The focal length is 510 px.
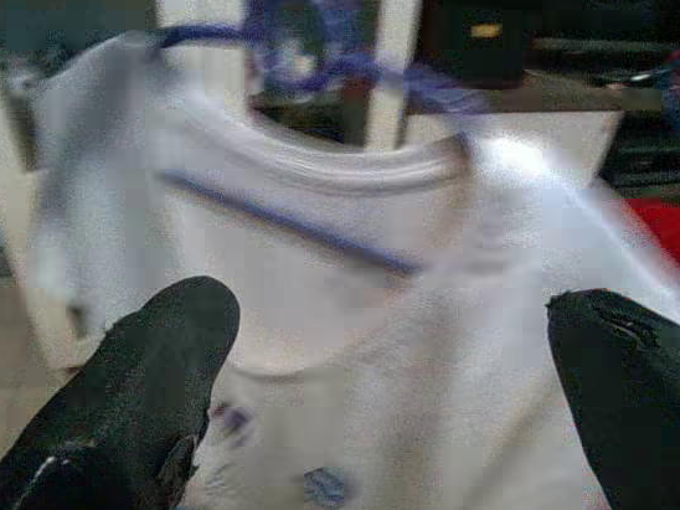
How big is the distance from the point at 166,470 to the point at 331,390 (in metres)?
0.190

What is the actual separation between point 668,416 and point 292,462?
0.255m

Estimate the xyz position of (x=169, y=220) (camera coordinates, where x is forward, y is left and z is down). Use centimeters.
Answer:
(28.5, 9.5, -1.9)

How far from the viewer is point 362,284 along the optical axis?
244 millimetres

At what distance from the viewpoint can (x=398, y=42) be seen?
0.857 metres

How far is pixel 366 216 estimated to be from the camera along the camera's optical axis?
0.231 meters

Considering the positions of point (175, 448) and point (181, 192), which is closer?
point (175, 448)

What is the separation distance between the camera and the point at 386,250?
23.2 centimetres

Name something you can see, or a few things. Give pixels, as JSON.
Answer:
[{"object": "purple hanger", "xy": [308, 45]}]

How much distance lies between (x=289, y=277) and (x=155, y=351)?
0.621ft

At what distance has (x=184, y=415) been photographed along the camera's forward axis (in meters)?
0.079

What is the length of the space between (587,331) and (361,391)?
0.176 metres

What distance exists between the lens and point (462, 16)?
0.904m

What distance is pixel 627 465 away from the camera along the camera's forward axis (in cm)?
7.4

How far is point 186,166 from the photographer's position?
0.271 meters

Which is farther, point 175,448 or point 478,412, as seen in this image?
point 478,412

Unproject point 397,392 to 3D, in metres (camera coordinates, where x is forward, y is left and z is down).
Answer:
(0.240, -0.028, 0.066)

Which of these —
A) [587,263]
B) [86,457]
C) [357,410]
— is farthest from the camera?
[357,410]
